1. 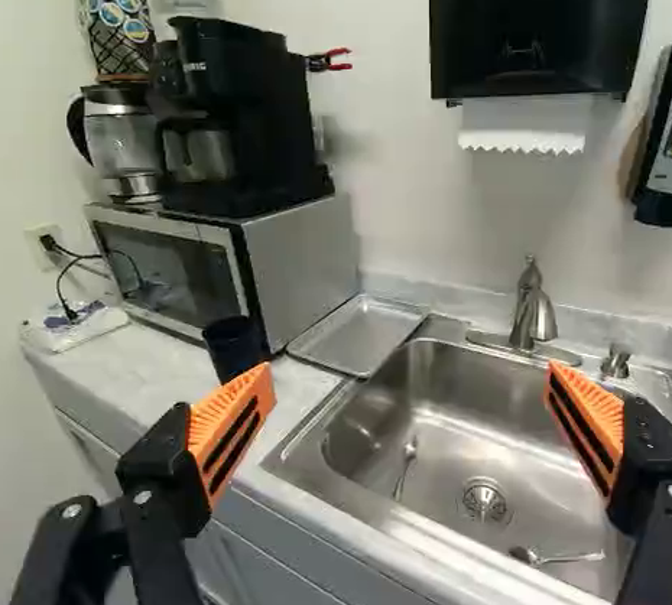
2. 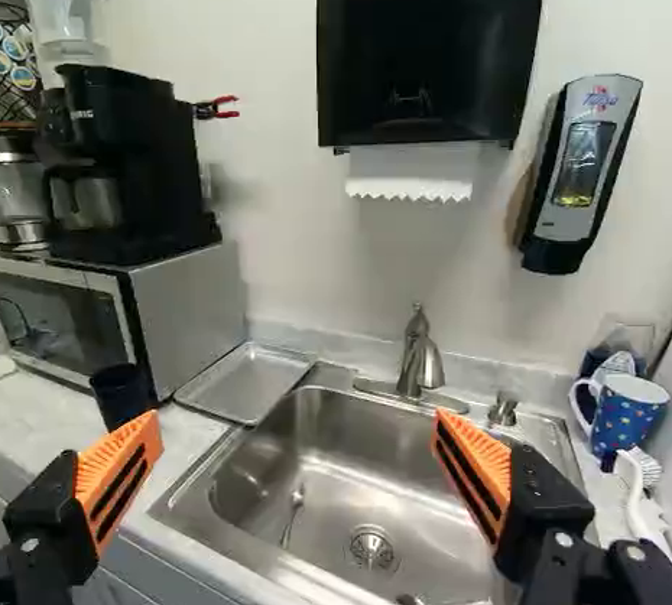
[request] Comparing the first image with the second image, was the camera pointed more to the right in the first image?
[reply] No.
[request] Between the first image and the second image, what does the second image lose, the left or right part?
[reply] Left.
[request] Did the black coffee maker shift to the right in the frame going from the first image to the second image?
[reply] No.
